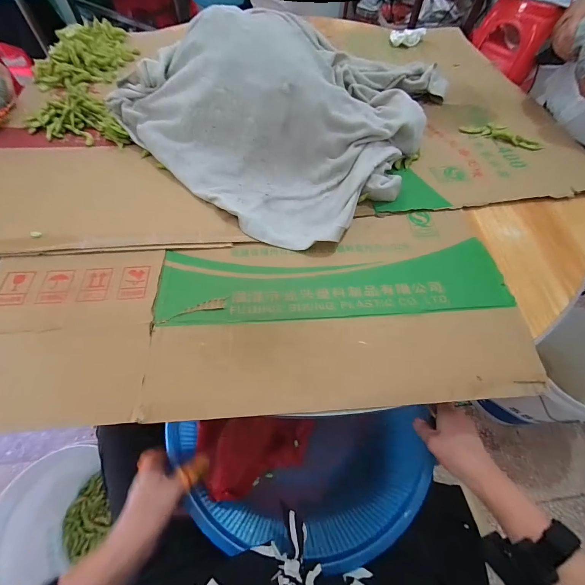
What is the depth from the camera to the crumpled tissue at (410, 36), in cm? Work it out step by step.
Edges: (389, 36), (425, 34)
Actual span across the line of sight ≈ 10.1 cm
Apparent span = sqrt((425 - 389)^2 + (36 - 34)^2) = 36 px
Focal length ≈ 290 px
Distance from the camera = focal length * actual span / apparent span = 290 * 10.1 / 36 = 81.4 cm
